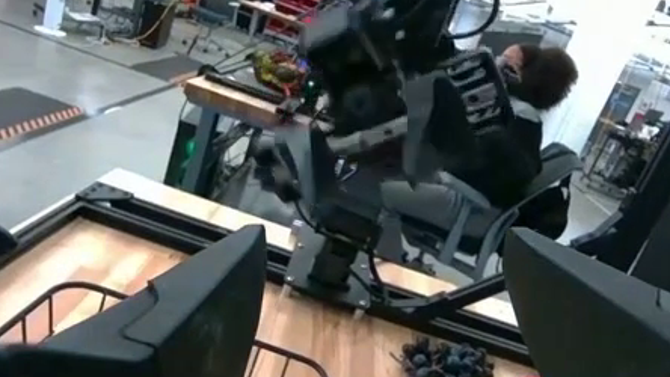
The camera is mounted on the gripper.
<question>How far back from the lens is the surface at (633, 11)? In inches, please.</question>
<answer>169.1 inches</answer>
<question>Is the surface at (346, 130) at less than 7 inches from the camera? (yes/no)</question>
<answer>No</answer>
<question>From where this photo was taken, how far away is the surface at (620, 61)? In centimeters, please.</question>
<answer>444.6 centimeters</answer>
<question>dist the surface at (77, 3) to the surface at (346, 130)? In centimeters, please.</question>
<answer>601.9 centimeters</answer>
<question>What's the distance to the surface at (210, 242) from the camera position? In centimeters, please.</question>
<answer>72.9 centimeters</answer>
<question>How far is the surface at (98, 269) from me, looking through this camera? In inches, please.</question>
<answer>23.9 inches</answer>
